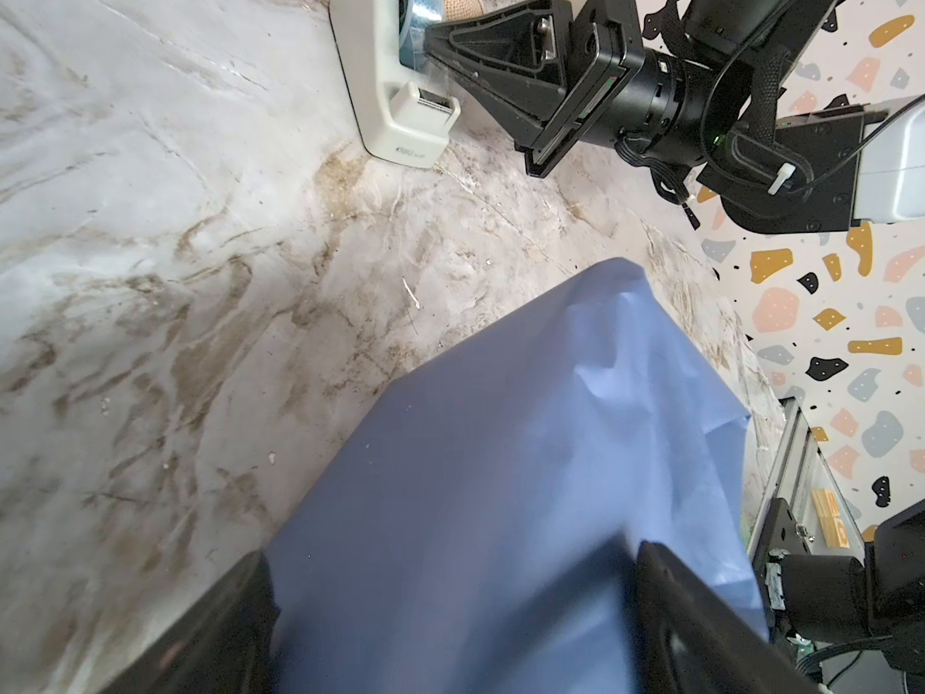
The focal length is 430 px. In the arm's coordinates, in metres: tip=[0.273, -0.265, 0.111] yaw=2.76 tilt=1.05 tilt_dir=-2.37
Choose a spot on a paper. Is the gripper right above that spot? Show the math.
Paper: pixel (515, 457)
Where the gripper would land: (452, 581)
Error right in the image ≈ 0.000 m
Error up in the image ≈ 0.022 m
Image right, in the arm's axes = (cos(yaw), sin(yaw)) = (cos(2.76), sin(2.76)) = (-0.928, 0.372)
Image up, in the arm's axes = (-sin(yaw), cos(yaw)) = (-0.372, -0.928)
Move = error right · image right + error up · image up = 0.000 · (-0.928, 0.372) + 0.022 · (-0.372, -0.928) = (-0.008, -0.020) m
Goal = tip + move = (0.273, -0.265) + (-0.008, -0.020) = (0.265, -0.285) m
Distance to move = √((-0.008)² + (-0.020)²) = 0.022 m
Lined up (within 0.02 m)? 0.022 ≥ 0.02, so no
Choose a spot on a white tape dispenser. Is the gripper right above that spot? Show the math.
White tape dispenser: pixel (381, 93)
Where the gripper would land: (452, 581)
Error right in the image ≈ 0.003 m
Error up in the image ≈ 0.227 m
Image right, in the arm's axes = (cos(yaw), sin(yaw)) = (cos(2.76), sin(2.76)) = (-0.928, 0.372)
Image up, in the arm's axes = (-sin(yaw), cos(yaw)) = (-0.372, -0.928)
Move = error right · image right + error up · image up = 0.003 · (-0.928, 0.372) + 0.227 · (-0.372, -0.928) = (-0.087, -0.210) m
Goal = tip + move = (0.273, -0.265) + (-0.087, -0.210) = (0.186, -0.475) m
Distance to move = √((-0.087)² + (-0.210)²) = 0.227 m
Lined up (within 0.02 m)? 0.227 ≥ 0.02, so no
